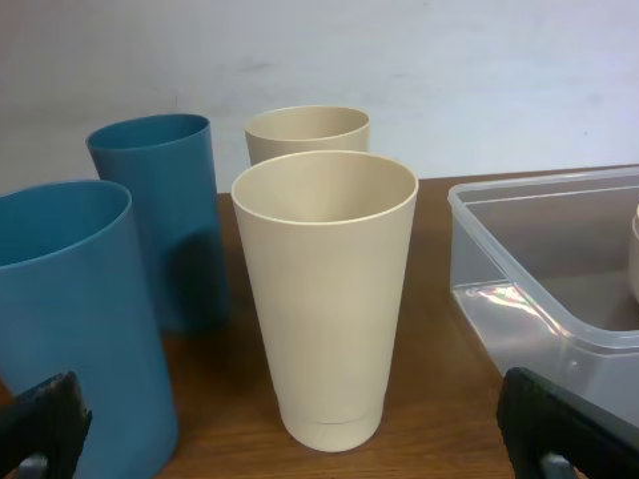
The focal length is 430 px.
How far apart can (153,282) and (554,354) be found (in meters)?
0.280

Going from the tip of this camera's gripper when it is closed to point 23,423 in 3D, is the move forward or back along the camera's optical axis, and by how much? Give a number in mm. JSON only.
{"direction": "back", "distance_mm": 24}

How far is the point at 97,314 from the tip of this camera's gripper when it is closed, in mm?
128

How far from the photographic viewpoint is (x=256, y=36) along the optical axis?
0.527 m

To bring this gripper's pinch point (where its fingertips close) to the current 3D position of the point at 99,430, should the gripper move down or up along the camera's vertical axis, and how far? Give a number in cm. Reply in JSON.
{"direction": "down", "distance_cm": 6.4}

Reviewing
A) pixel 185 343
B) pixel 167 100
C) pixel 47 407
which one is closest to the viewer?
pixel 47 407

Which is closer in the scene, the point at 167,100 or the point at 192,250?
the point at 192,250

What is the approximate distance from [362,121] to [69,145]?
1.513 ft

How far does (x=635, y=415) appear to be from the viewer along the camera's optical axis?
0.848 feet

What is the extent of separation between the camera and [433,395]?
0.998 feet

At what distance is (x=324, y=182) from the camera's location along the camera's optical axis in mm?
256

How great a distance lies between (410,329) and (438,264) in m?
0.105

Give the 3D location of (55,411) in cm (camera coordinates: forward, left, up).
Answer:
(8.0, 5.1, -3.3)

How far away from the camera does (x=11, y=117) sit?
1.801 feet

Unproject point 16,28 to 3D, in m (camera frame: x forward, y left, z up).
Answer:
(0.499, 0.366, 0.255)

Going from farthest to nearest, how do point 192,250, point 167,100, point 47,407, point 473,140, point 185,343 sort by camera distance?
point 473,140 → point 167,100 → point 185,343 → point 192,250 → point 47,407

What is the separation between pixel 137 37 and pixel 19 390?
0.461 meters

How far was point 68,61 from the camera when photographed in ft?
1.715

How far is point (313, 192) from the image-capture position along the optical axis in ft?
0.845

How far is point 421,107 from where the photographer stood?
0.587m

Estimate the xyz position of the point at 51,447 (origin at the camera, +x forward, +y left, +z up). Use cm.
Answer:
(8.0, 5.2, -4.0)

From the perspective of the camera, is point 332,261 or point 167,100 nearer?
point 332,261

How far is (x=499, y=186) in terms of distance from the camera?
371mm

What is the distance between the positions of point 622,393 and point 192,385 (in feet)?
0.899

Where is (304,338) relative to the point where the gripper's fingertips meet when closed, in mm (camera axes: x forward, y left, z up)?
(118, 2, -15)

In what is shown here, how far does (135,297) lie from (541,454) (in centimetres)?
17.6

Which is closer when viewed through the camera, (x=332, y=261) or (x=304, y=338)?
(x=332, y=261)
